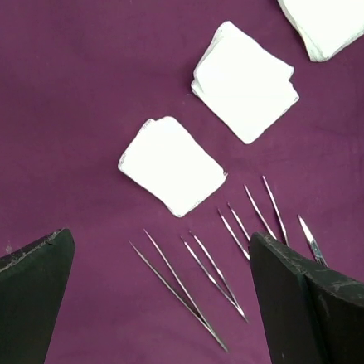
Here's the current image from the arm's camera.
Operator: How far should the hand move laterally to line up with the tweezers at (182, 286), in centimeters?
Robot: Close to 1.4 centimeters to the right.
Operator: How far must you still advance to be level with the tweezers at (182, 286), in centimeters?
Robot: About 3.7 centimeters, forward only.
